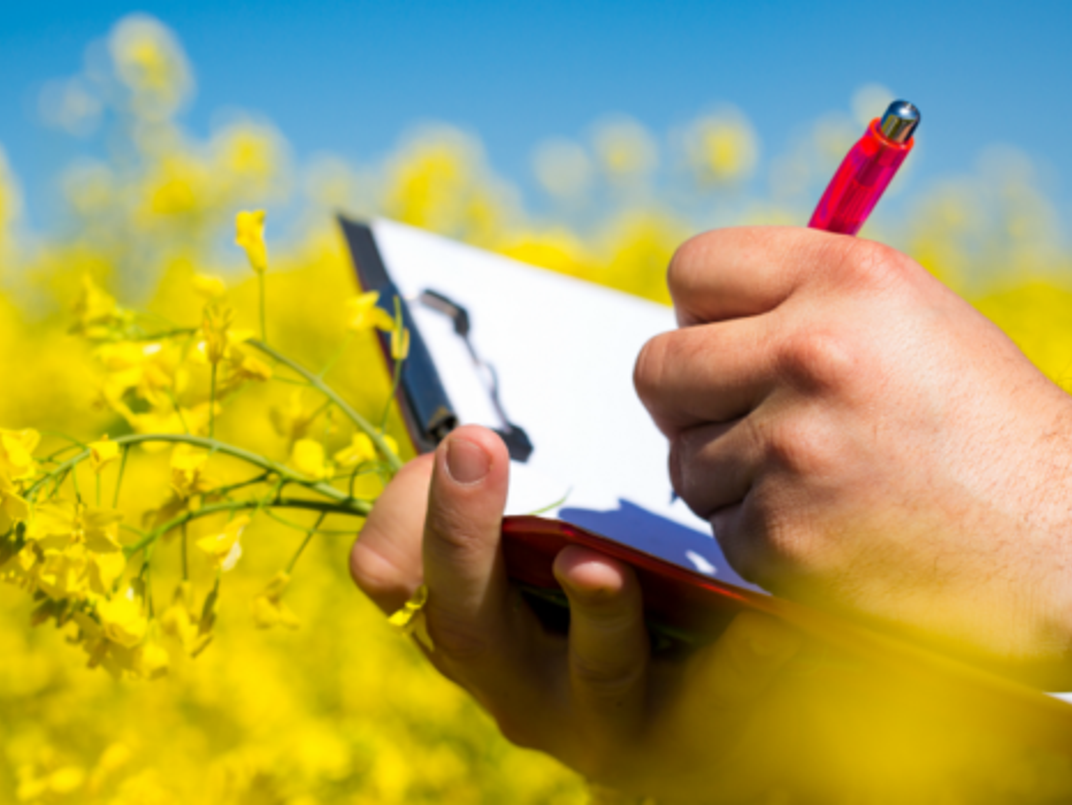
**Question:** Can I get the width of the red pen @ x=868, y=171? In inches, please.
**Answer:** 0.4 in

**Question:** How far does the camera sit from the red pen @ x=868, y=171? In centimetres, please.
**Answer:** 26.1 cm

